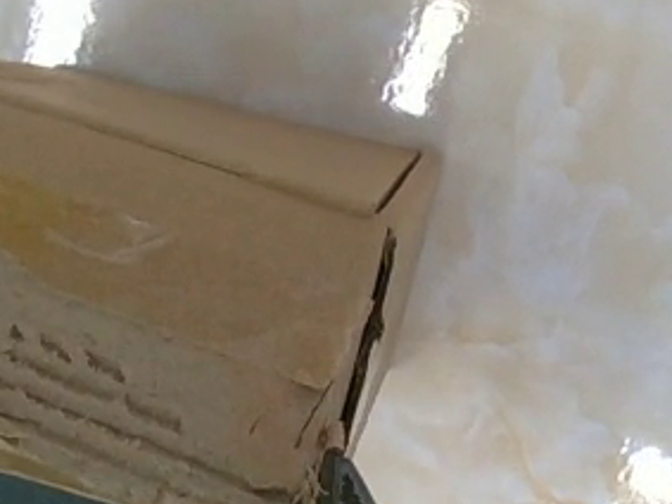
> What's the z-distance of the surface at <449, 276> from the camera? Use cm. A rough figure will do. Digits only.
25
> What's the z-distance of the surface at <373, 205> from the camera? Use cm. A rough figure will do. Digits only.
15
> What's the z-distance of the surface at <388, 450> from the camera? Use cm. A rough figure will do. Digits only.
26
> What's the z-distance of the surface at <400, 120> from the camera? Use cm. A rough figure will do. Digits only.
24
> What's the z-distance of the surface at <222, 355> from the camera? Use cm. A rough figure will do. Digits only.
12
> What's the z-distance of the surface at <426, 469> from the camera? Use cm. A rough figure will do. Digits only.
26
